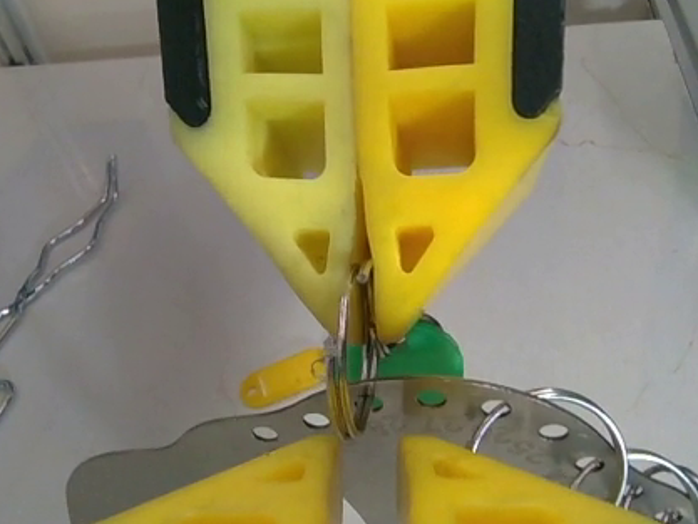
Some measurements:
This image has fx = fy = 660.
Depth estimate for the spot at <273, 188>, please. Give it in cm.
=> It's 8.4 cm away.
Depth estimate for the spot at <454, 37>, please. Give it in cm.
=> It's 8.1 cm away.
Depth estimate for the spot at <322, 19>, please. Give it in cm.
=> It's 7.8 cm away.
